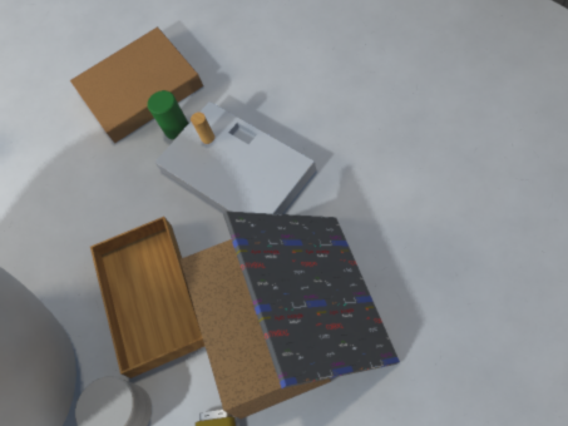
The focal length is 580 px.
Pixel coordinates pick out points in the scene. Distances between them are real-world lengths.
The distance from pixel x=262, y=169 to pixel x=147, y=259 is 136 millimeters.
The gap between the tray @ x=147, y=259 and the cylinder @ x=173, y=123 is 96 millimeters.
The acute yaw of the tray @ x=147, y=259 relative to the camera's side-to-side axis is 69 degrees.
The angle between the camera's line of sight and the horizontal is 63 degrees.
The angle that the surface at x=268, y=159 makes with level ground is 0 degrees.
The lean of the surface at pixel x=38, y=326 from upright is 5 degrees.
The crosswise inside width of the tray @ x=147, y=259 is 69 millimeters.
